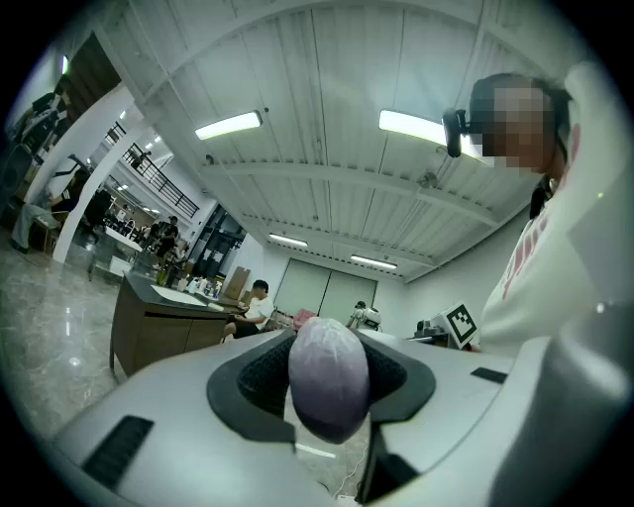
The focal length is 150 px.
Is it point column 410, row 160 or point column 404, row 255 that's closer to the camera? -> point column 410, row 160
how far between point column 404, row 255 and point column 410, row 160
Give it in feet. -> 7.8ft
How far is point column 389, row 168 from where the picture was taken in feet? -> 5.5ft
